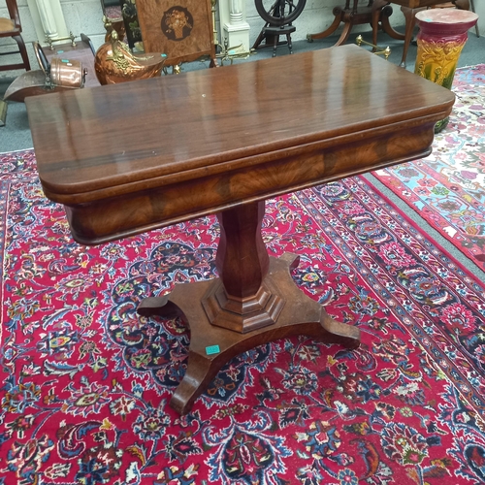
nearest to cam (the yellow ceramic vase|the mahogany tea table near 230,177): The mahogany tea table.
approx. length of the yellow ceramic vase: 0.5 m.
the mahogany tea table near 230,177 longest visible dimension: 0.9 m.
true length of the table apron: 0.8 m.
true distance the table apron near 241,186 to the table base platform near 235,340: 0.5 m.
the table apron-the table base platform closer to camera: The table apron.
